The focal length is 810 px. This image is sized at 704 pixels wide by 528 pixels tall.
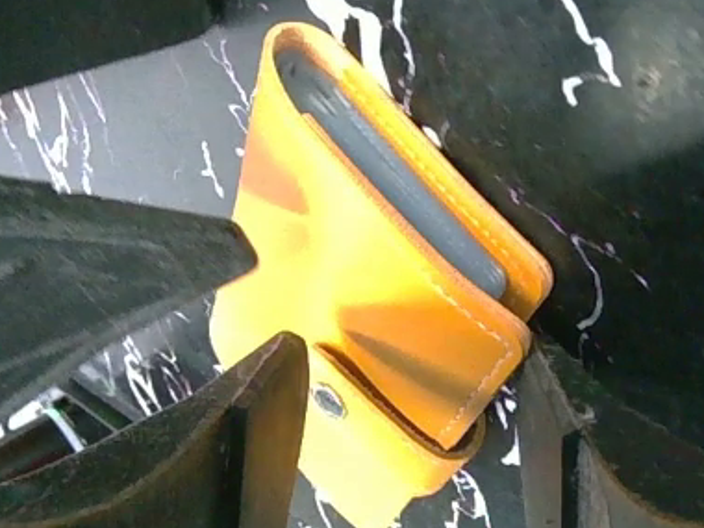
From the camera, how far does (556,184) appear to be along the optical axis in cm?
12.9

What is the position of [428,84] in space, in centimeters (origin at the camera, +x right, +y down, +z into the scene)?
(1.4, -3.2, 14.3)

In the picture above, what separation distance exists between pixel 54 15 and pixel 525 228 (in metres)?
0.114

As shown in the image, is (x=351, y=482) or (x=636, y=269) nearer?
(x=636, y=269)

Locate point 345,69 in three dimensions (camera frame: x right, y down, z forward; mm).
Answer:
(-1, -37, 156)

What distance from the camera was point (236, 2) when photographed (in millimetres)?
179

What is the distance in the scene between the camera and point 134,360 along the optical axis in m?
0.355

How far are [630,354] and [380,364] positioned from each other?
51 mm

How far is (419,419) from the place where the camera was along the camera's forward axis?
0.526 feet

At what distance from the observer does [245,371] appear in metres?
0.122

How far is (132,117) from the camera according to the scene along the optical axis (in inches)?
9.79

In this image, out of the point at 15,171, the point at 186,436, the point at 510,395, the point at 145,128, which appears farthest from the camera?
the point at 15,171

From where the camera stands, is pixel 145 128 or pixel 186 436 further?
pixel 145 128

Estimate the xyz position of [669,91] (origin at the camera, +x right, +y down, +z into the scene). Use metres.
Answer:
(0.044, -0.024, 0.106)

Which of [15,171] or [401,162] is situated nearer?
[401,162]

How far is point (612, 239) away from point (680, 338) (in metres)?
0.019

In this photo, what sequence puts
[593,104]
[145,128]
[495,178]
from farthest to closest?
[145,128]
[495,178]
[593,104]

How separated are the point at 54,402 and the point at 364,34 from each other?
373 mm

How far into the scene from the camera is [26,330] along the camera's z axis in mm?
137

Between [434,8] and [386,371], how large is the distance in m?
0.070

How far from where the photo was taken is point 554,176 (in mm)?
129

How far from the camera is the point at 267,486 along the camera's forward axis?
11.6 centimetres
